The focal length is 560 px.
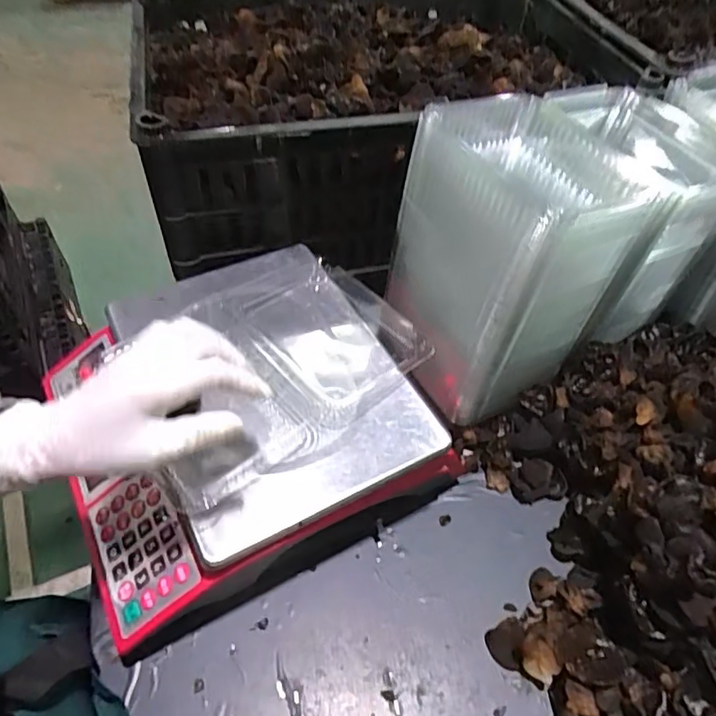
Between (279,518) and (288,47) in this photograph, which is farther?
(288,47)

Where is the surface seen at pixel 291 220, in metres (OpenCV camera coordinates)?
(-0.072, -0.149, 0.607)

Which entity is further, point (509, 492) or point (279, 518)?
point (509, 492)

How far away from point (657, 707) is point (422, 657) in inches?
6.80

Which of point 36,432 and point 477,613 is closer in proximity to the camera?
point 36,432

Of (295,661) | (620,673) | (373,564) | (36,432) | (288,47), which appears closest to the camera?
(36,432)

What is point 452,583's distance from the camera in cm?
50.8

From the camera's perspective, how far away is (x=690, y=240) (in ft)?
1.633

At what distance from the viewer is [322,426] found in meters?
0.478

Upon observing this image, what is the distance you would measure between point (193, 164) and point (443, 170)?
9.49 inches

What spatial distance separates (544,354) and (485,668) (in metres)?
0.279

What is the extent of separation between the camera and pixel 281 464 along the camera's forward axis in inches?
17.97

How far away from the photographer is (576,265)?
1.420 ft

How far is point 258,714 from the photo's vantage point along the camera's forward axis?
43.9cm

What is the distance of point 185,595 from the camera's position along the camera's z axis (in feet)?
1.409

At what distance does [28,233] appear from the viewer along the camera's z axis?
95.1 cm

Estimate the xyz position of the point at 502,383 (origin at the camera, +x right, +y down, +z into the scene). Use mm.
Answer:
(141, 25, 546)

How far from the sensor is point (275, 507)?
17.12 inches

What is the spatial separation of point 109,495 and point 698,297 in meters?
0.633

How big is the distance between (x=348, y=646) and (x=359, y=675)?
2.4 cm

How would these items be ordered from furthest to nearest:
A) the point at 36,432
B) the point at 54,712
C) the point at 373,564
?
the point at 373,564
the point at 54,712
the point at 36,432

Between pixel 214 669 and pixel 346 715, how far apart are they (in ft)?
0.368

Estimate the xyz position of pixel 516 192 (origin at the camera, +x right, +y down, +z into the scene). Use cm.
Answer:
(15.3, -16.0, 54.4)
